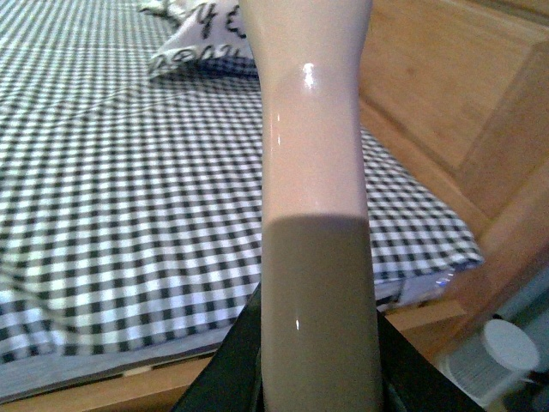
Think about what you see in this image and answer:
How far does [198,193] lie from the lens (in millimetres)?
464

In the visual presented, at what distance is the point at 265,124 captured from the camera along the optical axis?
8.7 cm

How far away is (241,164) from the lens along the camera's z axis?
1.745ft

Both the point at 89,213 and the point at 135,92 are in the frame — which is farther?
the point at 135,92

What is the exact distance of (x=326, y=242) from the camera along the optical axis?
0.235 ft

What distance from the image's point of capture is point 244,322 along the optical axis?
0.081 m

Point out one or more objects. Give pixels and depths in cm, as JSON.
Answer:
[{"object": "brush", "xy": [314, 129], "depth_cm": 7.9}]

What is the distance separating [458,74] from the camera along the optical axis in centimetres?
54.0

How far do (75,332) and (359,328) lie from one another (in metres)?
0.324

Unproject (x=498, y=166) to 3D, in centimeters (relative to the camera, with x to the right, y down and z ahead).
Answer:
(31.6, -6.2, 47.8)

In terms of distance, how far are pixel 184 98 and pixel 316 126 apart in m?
0.654

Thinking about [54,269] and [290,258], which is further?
[54,269]

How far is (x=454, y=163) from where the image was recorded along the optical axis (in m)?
0.552

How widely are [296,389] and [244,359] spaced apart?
13 millimetres

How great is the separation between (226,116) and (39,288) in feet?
1.400

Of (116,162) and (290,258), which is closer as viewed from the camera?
(290,258)

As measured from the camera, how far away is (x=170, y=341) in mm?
334

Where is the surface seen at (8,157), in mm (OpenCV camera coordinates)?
(-357, -71, 453)
